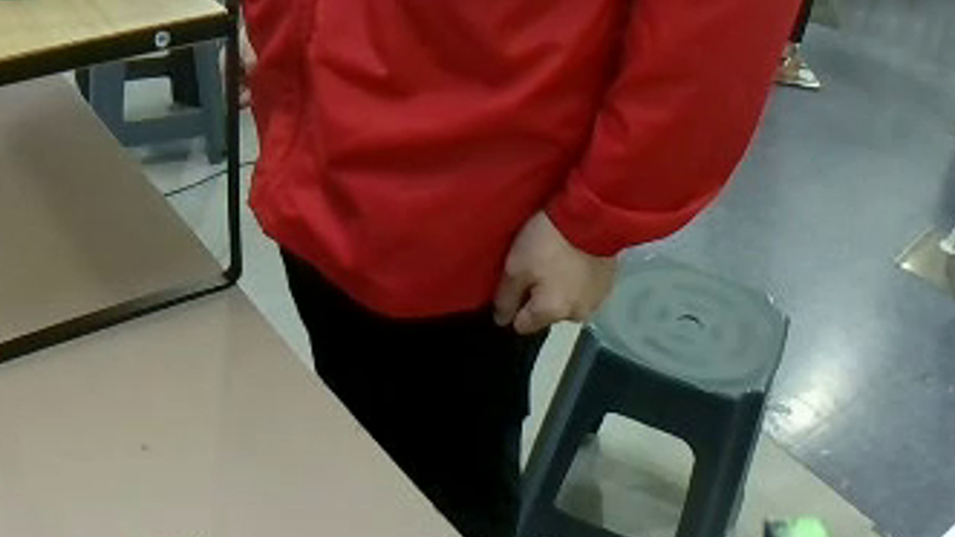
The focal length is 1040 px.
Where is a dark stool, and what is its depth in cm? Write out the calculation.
Position in the image: (656, 379)
Endpoints: (547, 407), (749, 468)
Size in pixels = sqrt((749 - 547)^2 + (468 - 407)^2) = 211 px
True size ≈ 27.5 cm
Depth = focal length * true size / size in pixels = 1040 * 27.5 / 211 = 135.5 cm
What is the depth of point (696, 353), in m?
1.285
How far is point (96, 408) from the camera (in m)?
0.482
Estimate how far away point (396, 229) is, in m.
0.668
